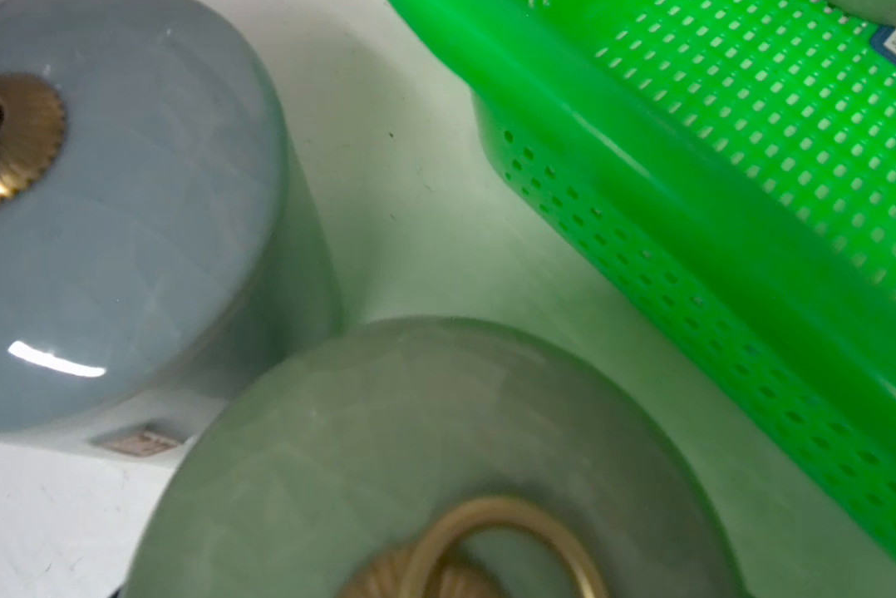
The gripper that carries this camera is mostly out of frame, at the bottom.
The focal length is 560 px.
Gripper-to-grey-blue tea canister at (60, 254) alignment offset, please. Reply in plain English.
0.052 m to the left and 0.053 m up, then it's aligned.
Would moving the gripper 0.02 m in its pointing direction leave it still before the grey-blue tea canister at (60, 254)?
no
